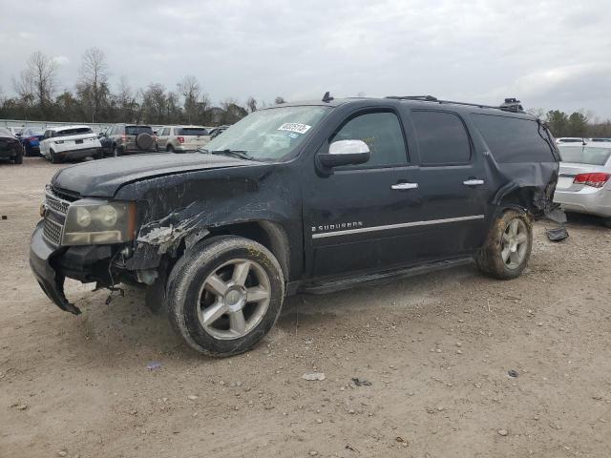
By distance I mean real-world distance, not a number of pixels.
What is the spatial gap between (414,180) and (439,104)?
3.30ft

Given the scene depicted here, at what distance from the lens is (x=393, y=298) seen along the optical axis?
477cm

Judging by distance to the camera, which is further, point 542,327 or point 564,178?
point 564,178

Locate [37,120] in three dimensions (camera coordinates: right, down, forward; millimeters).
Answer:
(-24770, -10023, 46719)

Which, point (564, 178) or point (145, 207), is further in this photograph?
point (564, 178)

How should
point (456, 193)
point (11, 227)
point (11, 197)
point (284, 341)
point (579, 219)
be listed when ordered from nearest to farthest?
point (284, 341) < point (456, 193) < point (11, 227) < point (579, 219) < point (11, 197)

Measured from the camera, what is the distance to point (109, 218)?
307cm

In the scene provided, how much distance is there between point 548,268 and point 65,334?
516 cm

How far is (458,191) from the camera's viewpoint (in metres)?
4.61

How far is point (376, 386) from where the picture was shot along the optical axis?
3.13 m

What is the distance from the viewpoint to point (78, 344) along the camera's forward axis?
11.9 feet

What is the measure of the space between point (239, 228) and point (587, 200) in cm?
700

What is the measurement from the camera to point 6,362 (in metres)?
3.37

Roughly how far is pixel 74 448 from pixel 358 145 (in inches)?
101

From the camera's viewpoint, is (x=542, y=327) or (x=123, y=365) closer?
(x=123, y=365)

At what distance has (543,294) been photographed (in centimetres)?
500

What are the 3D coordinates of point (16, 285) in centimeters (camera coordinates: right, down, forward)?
(-280, 55, 490)

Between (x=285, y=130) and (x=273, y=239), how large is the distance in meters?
0.92

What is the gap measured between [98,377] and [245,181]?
61.6 inches

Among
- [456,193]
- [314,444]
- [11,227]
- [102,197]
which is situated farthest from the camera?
[11,227]

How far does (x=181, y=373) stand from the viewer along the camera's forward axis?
323cm

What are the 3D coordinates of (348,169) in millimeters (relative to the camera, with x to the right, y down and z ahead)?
(336, -461, 3902)

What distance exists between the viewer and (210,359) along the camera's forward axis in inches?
134
